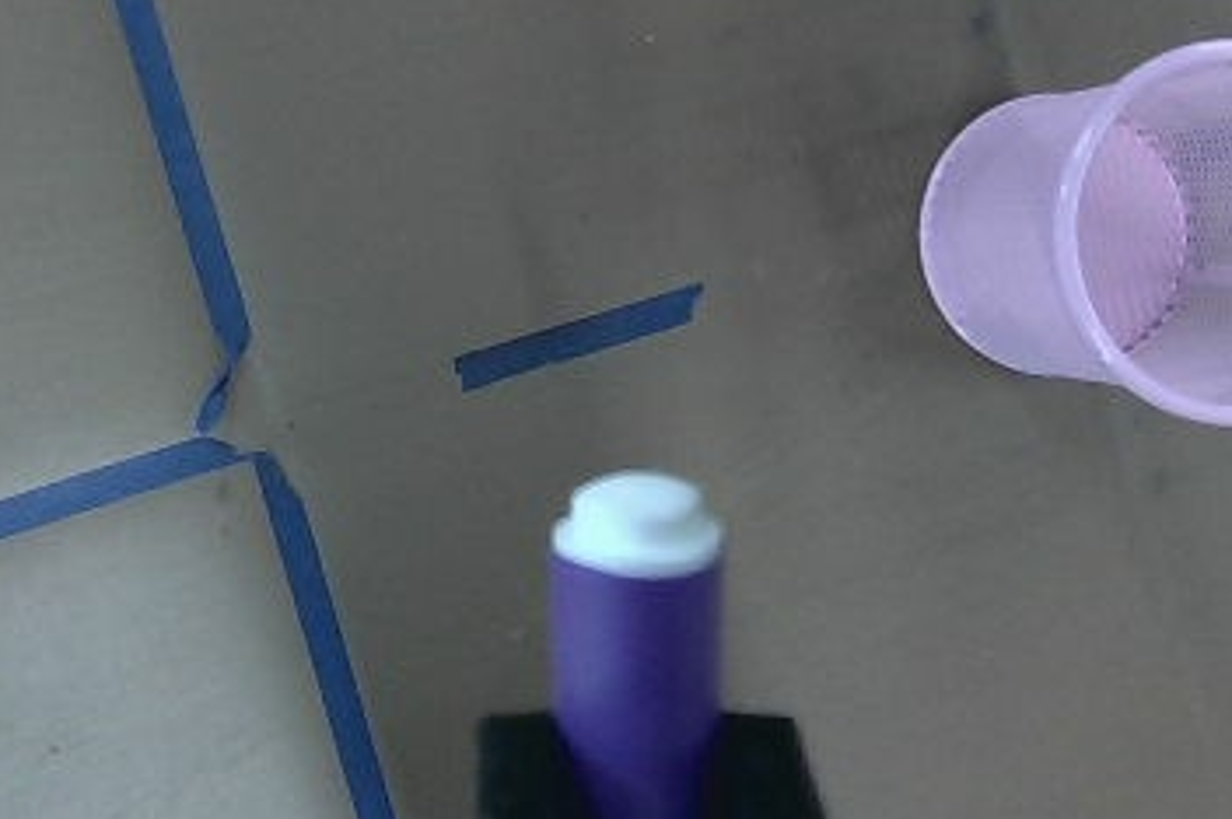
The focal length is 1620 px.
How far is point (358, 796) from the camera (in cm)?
44.9
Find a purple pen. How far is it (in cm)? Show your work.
Location: (638, 537)
Endpoints: (575, 763), (705, 763)
Span in the image = 705 - 575 = 130 px
True span ≈ 1.2 cm
Depth = focal length · true span / span in the image = 1620 · 1.2 / 130 = 15.0 cm
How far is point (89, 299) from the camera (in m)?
0.444
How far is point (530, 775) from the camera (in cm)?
14.1
